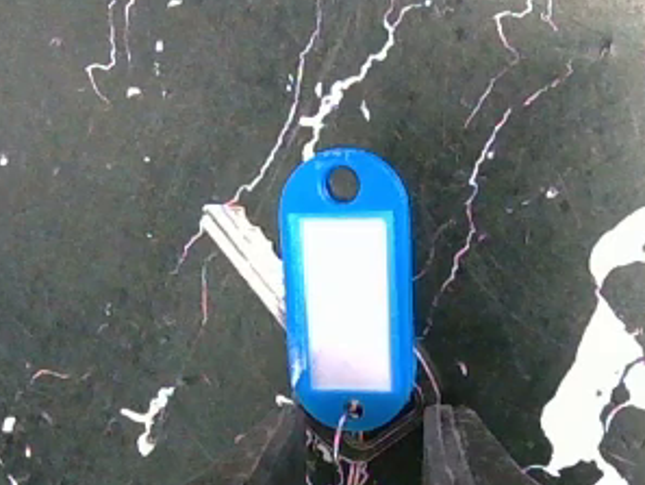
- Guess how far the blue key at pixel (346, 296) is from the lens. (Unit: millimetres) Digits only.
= 127
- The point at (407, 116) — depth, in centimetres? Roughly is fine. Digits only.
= 14
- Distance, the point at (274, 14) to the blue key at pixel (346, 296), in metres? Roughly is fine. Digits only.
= 0.05
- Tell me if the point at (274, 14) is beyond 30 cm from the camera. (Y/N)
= N
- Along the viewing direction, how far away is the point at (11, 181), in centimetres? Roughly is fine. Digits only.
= 16
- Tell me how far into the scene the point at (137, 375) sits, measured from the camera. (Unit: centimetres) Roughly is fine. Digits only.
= 16
